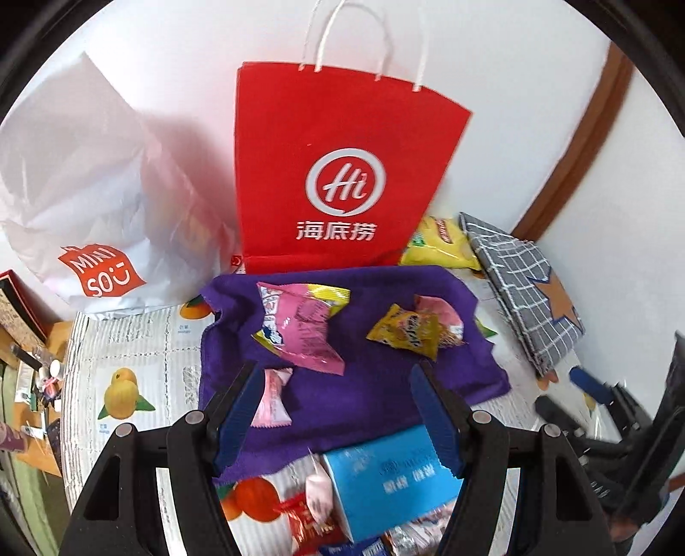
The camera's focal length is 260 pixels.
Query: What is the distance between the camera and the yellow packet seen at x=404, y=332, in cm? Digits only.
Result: 30.2
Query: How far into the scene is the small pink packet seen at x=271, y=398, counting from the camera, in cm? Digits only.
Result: 23.2
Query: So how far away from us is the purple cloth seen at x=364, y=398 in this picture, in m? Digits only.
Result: 0.276
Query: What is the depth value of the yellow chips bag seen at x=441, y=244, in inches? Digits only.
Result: 16.5
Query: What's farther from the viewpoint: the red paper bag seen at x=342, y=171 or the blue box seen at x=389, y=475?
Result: red paper bag
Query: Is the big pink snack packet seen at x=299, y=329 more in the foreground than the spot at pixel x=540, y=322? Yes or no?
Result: yes
